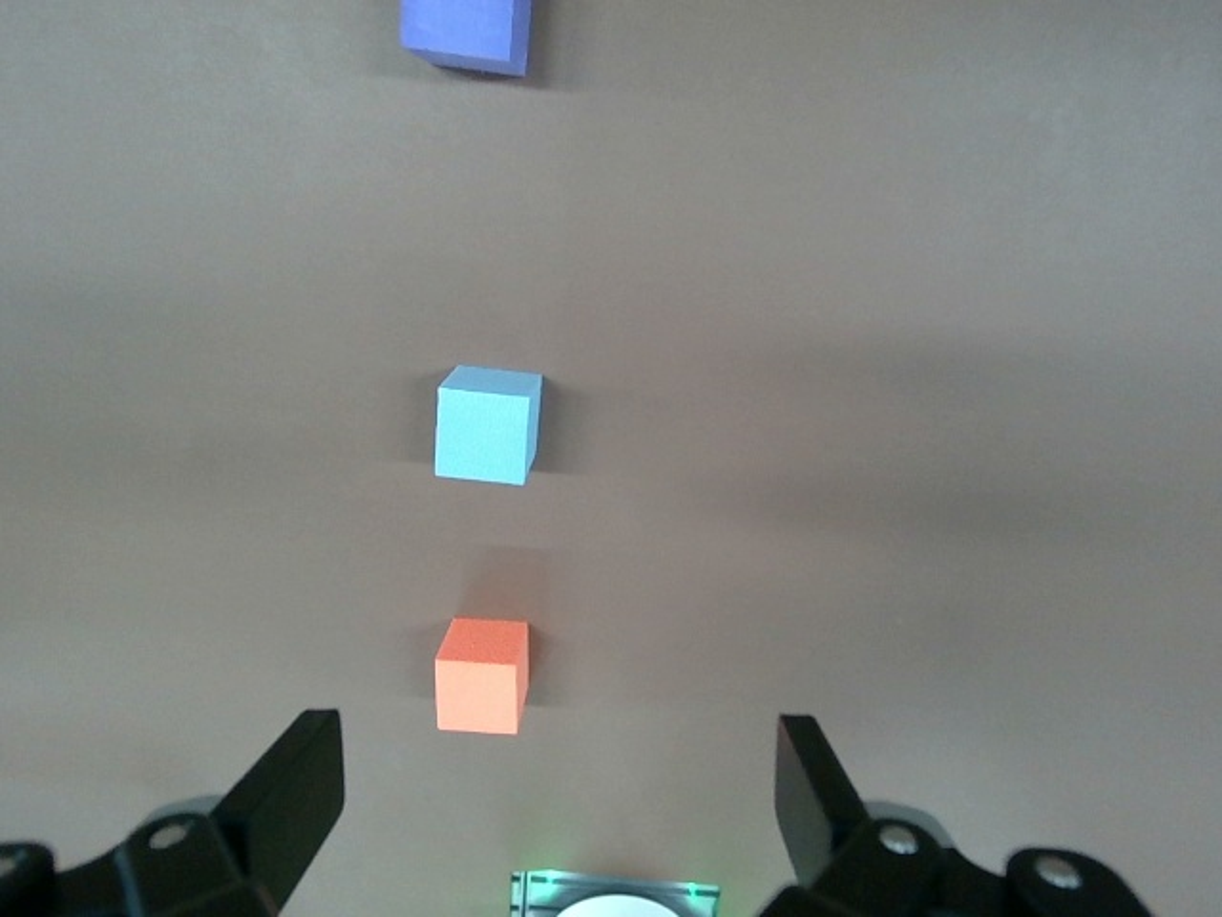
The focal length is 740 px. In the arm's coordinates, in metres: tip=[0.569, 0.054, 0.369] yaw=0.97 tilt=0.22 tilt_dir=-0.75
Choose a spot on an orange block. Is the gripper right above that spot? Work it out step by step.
Orange block: pixel (482, 673)
Spot straight below the gripper: (612, 370)
Error right in the image ≈ -0.096 m
Error up in the image ≈ -0.214 m
Image right, in the arm's axes = (cos(yaw), sin(yaw)) = (cos(0.97), sin(0.97)) = (0.565, 0.825)
Image up, in the arm's axes = (-sin(yaw), cos(yaw)) = (-0.825, 0.565)
Move = error right * image right + error up * image up = -0.096 * (0.565, 0.825) + (-0.214) * (-0.825, 0.565) = (0.122, -0.200) m
New position = tip + move = (0.569, 0.054) + (0.122, -0.200) = (0.691, -0.146) m
Distance to move = sqrt(0.122^2 + (-0.200)^2) = 0.234 m
Lined up (within 0.02 m)? 0.234 >= 0.02, so no
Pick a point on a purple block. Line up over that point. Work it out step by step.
Purple block: pixel (468, 31)
Spot straight below the gripper: (612, 370)
Error right in the image ≈ -0.074 m
Error up in the image ≈ 0.199 m
Image right, in the arm's axes = (cos(yaw), sin(yaw)) = (cos(0.97), sin(0.97)) = (0.565, 0.825)
Image up, in the arm's axes = (-sin(yaw), cos(yaw)) = (-0.825, 0.565)
Move = error right * image right + error up * image up = -0.074 * (0.565, 0.825) + 0.199 * (-0.825, 0.565) = (-0.206, 0.051) m
New position = tip + move = (0.569, 0.054) + (-0.206, 0.051) = (0.363, 0.105) m
Distance to move = sqrt((-0.206)^2 + 0.051^2) = 0.212 m
Already lined up (within 0.02 m)? 0.212 >= 0.02, so no
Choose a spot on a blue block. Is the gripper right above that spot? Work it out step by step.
Blue block: pixel (487, 426)
Spot straight below the gripper: (612, 370)
Error right in the image ≈ -0.077 m
Error up in the image ≈ -0.022 m
Image right, in the arm's axes = (cos(yaw), sin(yaw)) = (cos(0.97), sin(0.97)) = (0.565, 0.825)
Image up, in the arm's axes = (-sin(yaw), cos(yaw)) = (-0.825, 0.565)
Move = error right * image right + error up * image up = -0.077 * (0.565, 0.825) + (-0.022) * (-0.825, 0.565) = (-0.025, -0.076) m
New position = tip + move = (0.569, 0.054) + (-0.025, -0.076) = (0.544, -0.022) m
Distance to move = sqrt((-0.025)^2 + (-0.076)^2) = 0.080 m
Lined up (within 0.02 m)? 0.080 >= 0.02, so no
